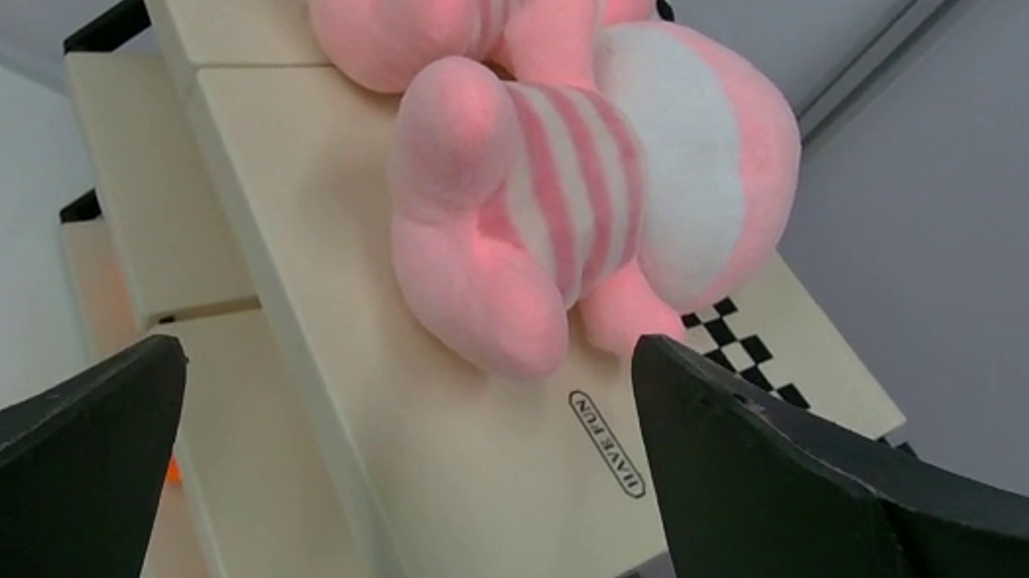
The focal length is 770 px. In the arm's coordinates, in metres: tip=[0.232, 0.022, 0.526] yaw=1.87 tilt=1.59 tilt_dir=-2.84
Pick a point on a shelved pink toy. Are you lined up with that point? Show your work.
Shelved pink toy: at (634, 199)
Going straight down, the gripper lands at: (294, 514)
Offset right in the image ≈ 0.089 m
Offset up in the image ≈ 0.095 m
Image right, in the arm's axes = (cos(yaw), sin(yaw)) = (cos(1.87), sin(1.87)) = (-0.295, 0.956)
Image up, in the arm's axes = (-sin(yaw), cos(yaw)) = (-0.956, -0.295)
Move = offset right × image right + offset up × image up = 0.089 × (-0.295, 0.956) + 0.095 × (-0.956, -0.295) = (-0.117, 0.057) m
New position = tip + move = (0.232, 0.022) + (-0.117, 0.057) = (0.115, 0.079) m
Distance to move = √((-0.117)² + 0.057²) = 0.130 m
Lined up (within 0.02 m)? 0.130 ≥ 0.02, so no
